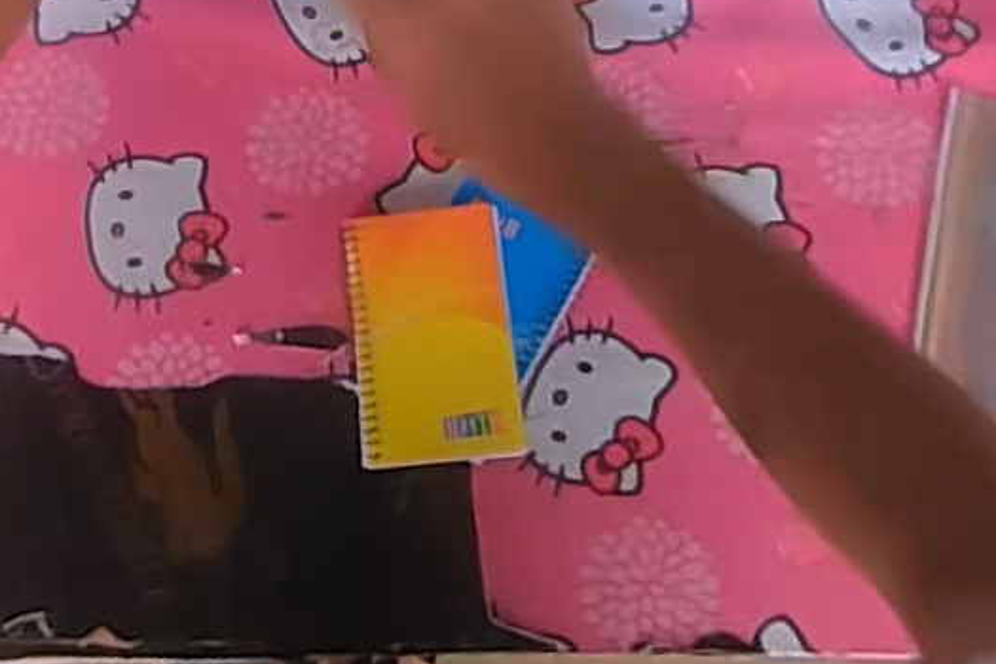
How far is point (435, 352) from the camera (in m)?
0.589
